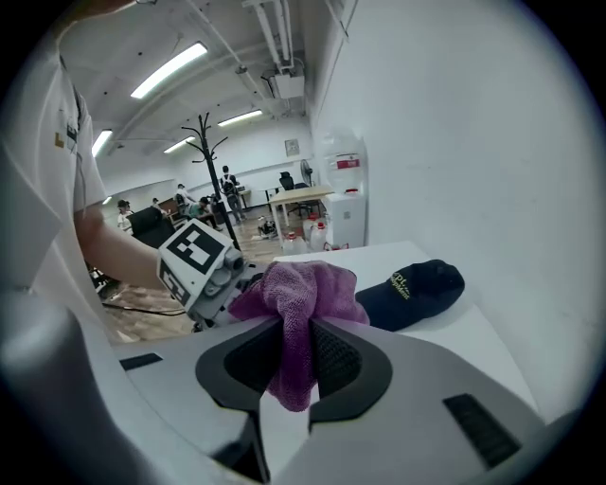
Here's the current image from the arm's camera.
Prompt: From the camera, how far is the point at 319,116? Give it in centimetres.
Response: That's 221.3 cm.

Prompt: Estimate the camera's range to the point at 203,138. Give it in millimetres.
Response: Maybe 880 mm.

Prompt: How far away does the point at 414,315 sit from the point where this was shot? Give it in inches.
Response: Around 9.4 in.

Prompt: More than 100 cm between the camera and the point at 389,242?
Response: no

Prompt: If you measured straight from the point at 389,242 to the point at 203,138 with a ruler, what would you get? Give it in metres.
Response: About 1.602 m, straight-line.

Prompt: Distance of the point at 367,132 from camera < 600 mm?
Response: no

